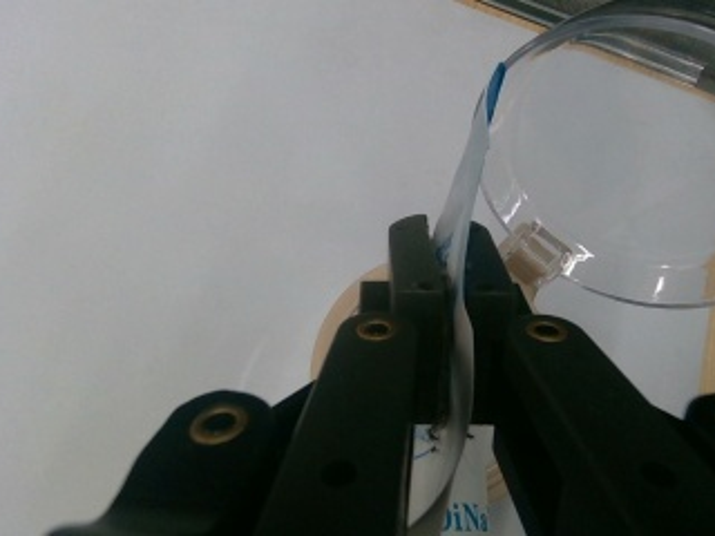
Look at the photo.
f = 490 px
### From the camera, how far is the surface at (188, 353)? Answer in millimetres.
I'd say 241 mm.

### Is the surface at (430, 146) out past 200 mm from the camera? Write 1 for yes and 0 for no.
1

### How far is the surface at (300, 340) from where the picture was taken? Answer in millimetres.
Somewhere near 244 mm.

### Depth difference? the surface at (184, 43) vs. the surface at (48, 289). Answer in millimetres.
41 mm farther.

